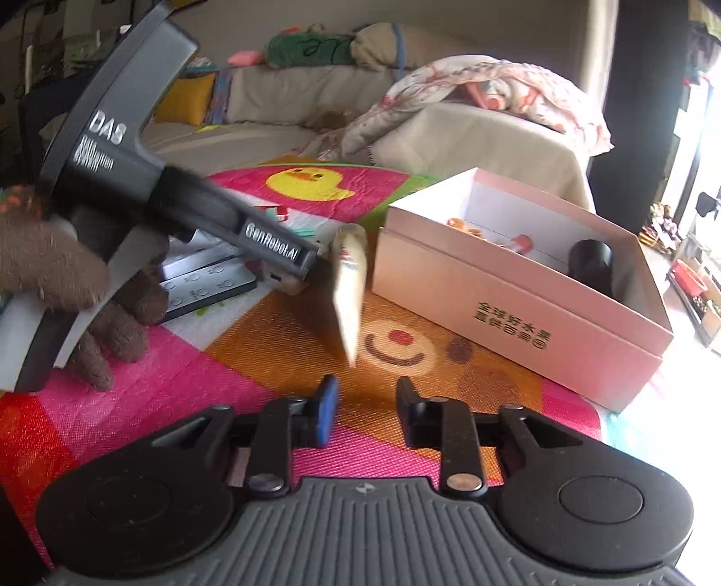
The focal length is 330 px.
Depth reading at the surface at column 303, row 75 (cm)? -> 107.2
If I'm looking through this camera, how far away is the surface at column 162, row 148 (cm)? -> 87.6
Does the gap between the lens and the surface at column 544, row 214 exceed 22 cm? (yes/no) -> yes
